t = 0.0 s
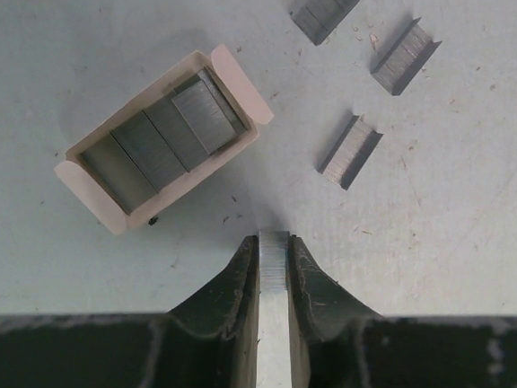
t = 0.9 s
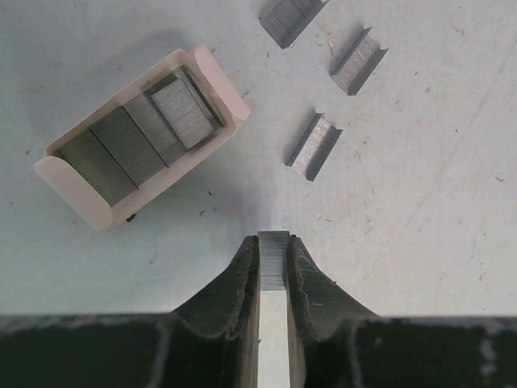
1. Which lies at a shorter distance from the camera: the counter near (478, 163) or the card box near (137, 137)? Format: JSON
{"result": "card box"}
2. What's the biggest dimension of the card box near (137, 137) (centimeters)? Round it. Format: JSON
{"result_cm": 7}
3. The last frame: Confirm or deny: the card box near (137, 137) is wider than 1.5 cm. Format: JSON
{"result": true}
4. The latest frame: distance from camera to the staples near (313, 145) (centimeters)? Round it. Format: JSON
{"result_cm": 17}
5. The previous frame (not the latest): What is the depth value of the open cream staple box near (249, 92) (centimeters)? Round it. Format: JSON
{"result_cm": 12}
